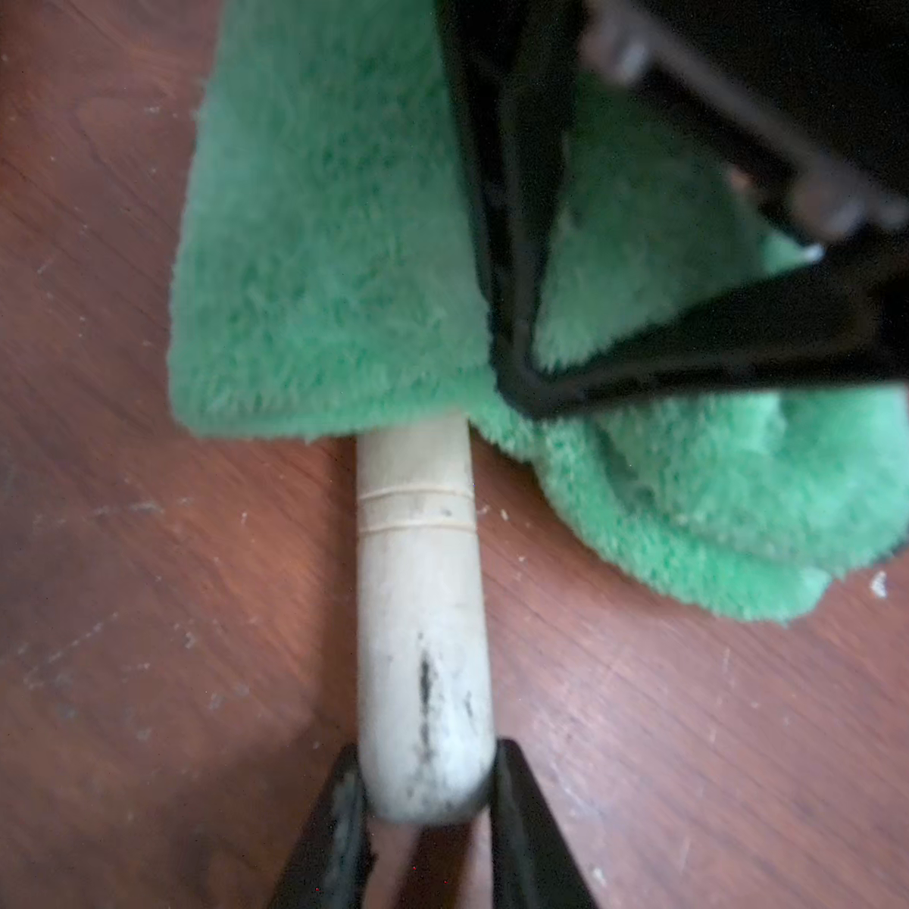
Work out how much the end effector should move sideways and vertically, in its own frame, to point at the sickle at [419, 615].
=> 0.002 meters left, then 0.028 meters up
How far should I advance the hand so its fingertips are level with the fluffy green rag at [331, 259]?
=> ~0.022 meters
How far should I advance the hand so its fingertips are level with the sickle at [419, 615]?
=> ~0.005 meters
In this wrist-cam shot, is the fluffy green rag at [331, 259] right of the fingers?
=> No
